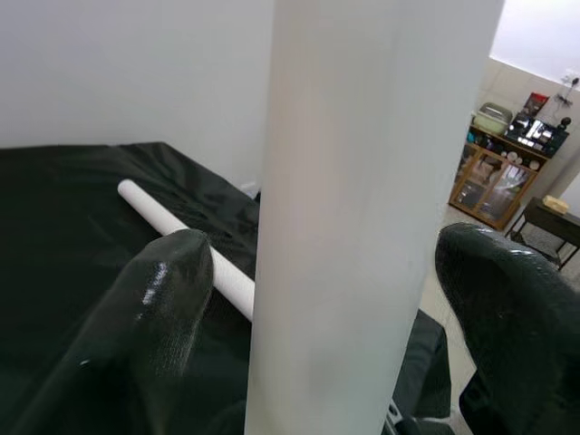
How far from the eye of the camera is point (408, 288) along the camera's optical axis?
74 mm

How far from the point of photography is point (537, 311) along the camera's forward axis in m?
0.063

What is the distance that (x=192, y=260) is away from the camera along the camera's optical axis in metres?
0.085

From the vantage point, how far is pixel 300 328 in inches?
3.20

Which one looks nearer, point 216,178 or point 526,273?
point 526,273

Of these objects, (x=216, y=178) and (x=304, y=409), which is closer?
(x=304, y=409)

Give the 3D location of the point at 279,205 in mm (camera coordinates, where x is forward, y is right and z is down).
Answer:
(72, -2, -2)

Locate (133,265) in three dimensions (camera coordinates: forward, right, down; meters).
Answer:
(0.073, -0.032, 0.010)

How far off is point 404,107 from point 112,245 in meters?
0.439

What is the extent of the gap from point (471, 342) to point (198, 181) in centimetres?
61.7

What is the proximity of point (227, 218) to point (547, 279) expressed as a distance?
0.540 m

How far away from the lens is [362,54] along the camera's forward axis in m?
0.054

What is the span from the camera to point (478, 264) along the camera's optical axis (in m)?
0.082

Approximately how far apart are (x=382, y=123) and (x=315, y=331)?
0.046 m

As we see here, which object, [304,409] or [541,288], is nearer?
[541,288]

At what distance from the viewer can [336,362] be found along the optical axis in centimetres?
8.2

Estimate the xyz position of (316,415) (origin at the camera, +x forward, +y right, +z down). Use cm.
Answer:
(8.8, 0.6, 4.8)

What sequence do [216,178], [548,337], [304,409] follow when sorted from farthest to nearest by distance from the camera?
[216,178] → [304,409] → [548,337]

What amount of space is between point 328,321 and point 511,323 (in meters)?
0.035

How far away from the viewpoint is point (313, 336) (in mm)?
81

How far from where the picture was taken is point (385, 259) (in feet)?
0.232

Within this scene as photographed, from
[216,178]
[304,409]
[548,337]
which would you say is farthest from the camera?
[216,178]

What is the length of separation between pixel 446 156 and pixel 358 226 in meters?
0.020
